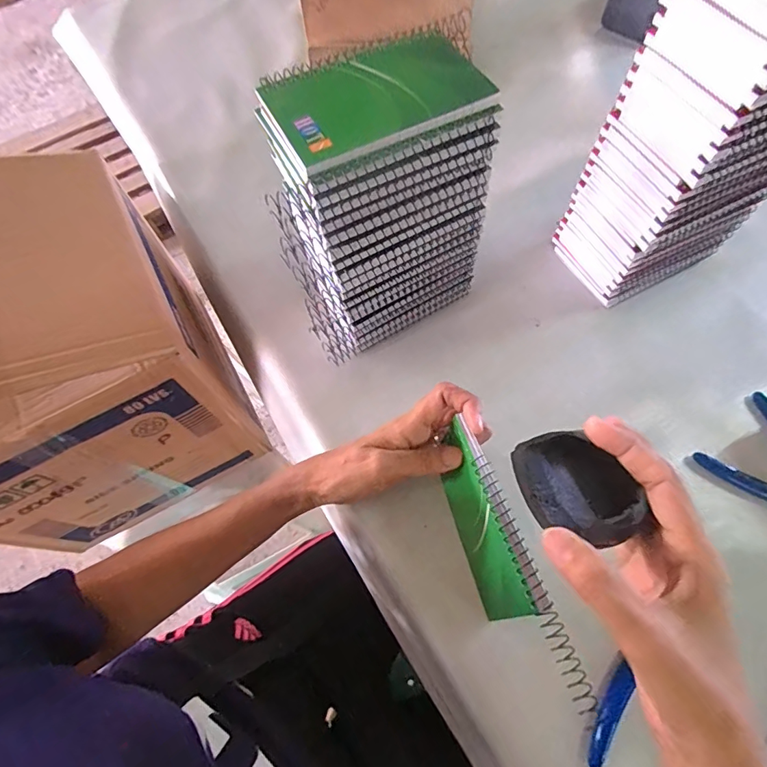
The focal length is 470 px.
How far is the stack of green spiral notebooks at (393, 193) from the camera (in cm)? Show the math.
Endpoints: (376, 44), (376, 344)
Physical size ≈ 23.8 cm
Size in pixels = 344 - 44 = 300 px
Depth = focal length × physical size / size in pixels = 470 × 23.8 / 300 = 37.3 cm
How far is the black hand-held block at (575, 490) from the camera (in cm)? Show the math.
Endpoints: (559, 431), (605, 549)
Physical size ≈ 7.0 cm
Size in pixels = √((605 - 559)² + (549 - 431)²) = 127 px
Depth = focal length × physical size / size in pixels = 470 × 7.0 / 127 = 25.9 cm
